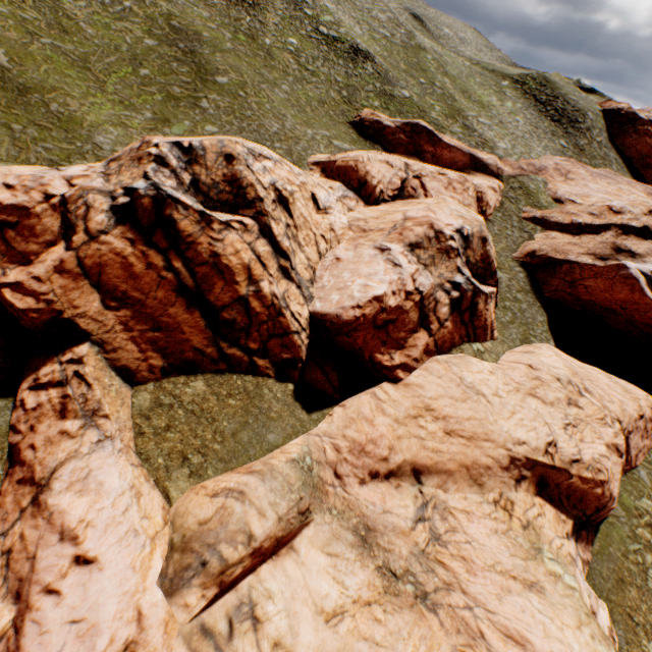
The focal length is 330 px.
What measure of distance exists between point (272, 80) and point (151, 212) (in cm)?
2664

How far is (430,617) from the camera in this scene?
11.7 metres

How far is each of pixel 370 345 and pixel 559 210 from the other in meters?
31.5

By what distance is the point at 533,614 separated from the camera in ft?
37.9

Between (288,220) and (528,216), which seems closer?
(288,220)

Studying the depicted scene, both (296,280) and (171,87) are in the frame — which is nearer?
(296,280)

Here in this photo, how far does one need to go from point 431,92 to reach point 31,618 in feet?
187

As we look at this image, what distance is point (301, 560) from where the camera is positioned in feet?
42.8

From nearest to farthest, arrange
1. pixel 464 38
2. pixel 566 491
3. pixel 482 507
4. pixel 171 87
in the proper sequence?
pixel 482 507
pixel 566 491
pixel 171 87
pixel 464 38

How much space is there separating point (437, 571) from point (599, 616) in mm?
9527

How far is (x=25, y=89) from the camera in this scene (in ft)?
70.3

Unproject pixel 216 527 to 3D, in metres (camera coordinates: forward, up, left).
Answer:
(11.96, -7.38, 4.02)

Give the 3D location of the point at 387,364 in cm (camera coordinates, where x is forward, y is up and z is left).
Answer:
(1867, -219, -353)

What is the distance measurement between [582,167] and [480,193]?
24077mm

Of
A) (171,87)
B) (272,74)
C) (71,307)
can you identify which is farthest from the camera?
(272,74)

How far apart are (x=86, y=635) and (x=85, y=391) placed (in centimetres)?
797

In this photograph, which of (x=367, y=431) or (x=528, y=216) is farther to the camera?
(x=528, y=216)

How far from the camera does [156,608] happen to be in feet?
33.9

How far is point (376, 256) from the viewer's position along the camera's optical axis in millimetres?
20234

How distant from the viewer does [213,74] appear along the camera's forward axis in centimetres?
2942

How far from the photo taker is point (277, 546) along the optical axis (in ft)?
42.2

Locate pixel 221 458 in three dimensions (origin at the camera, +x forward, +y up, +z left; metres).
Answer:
(14.82, -6.04, 4.75)

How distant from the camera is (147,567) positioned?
11.0 metres
